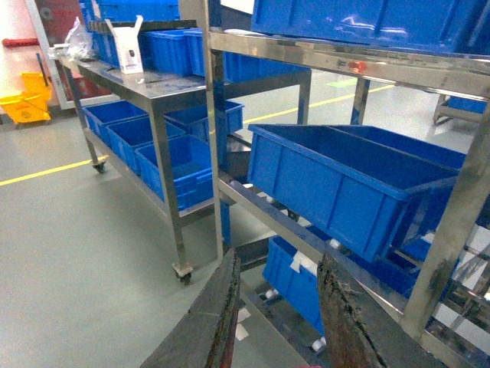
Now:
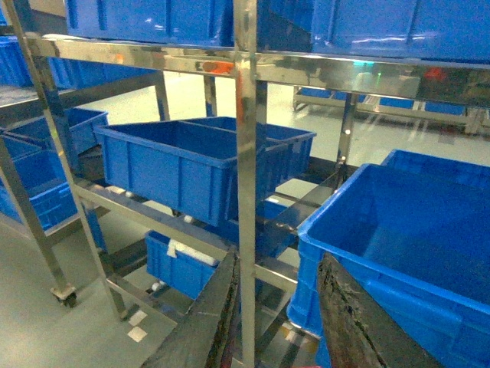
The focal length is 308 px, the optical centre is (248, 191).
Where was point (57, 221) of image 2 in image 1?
[189, 205]
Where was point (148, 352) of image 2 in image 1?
[248, 355]
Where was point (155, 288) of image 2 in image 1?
[268, 296]
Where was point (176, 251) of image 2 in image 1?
[301, 267]
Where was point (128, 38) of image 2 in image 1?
[318, 36]
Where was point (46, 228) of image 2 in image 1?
[180, 209]
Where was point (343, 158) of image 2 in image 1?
out of view
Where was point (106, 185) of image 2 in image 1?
[247, 184]
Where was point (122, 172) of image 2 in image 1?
[268, 176]
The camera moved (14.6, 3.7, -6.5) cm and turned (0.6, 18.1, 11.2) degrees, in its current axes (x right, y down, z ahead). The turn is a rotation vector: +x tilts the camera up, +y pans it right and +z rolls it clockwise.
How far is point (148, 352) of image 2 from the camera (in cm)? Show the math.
Match in image 1: (248, 355)
Lens distortion: small
Without the rotation = (248, 355) rotated by (-0.6, -18.1, -11.2) degrees = (182, 371)
Shift in x = 182 − 148 = 34 px
Pixels from centre = 182 − 248 = -66 px
Depth = (focal length × move right − pixels from centre × move ahead) / shift = (308 × 14.6 − (-66) × (-6.5)) / 34 = (4496.8 − 429) / 34 = 4067.8 / 34 = 119.6 cm
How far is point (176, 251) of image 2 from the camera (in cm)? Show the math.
Match in image 1: (301, 267)
Lens distortion: small
Without the rotation = (301, 267) rotated by (-0.6, -18.1, -11.2) degrees = (218, 267)
Shift in x = 218 − 176 = 42 px
Pixels from centre = 218 − 248 = -30 px
Depth = (focal length × move right − pixels from centre × move ahead) / shift = (308 × 14.6 − (-30) × (-6.5)) / 42 = (4496.8 − 195) / 42 = 4301.8 / 42 = 102.4 cm
